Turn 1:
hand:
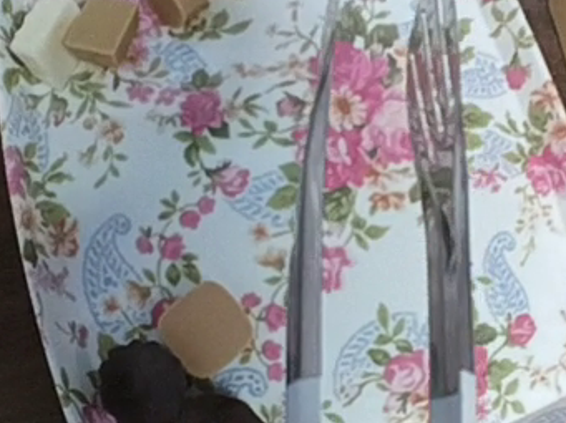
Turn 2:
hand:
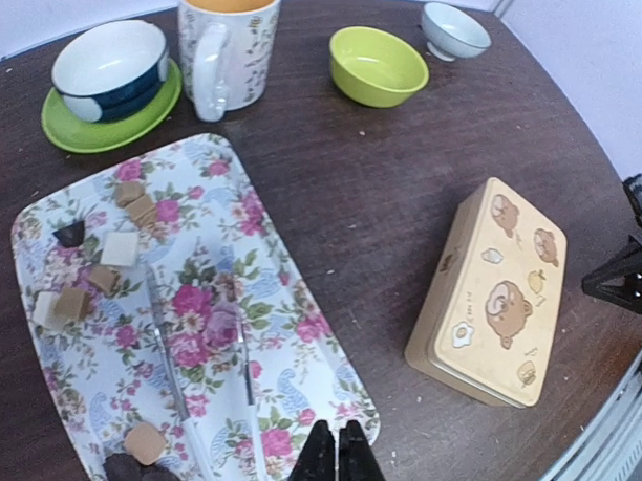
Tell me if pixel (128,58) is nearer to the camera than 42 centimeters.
Yes.
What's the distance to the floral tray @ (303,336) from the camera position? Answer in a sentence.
The picture puts the floral tray @ (303,336) at a depth of 26.3 centimeters.
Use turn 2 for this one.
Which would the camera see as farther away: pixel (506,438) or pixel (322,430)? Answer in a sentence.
Checking pixel (506,438) against pixel (322,430), the farther from the camera turns out to be pixel (506,438).
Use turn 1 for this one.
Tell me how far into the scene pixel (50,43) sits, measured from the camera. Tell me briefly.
Pixel (50,43) sits 18.4 centimeters from the camera.
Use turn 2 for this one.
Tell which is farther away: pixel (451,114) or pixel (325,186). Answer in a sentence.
Ranking pixel (451,114) and pixel (325,186) by depth, the farther comes out as pixel (451,114).
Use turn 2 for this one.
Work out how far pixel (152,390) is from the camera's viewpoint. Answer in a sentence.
From where the picture was taken, pixel (152,390) is about 22.0 centimeters away.
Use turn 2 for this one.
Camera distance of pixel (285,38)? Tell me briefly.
The camera sees pixel (285,38) at a depth of 40.3 centimeters.
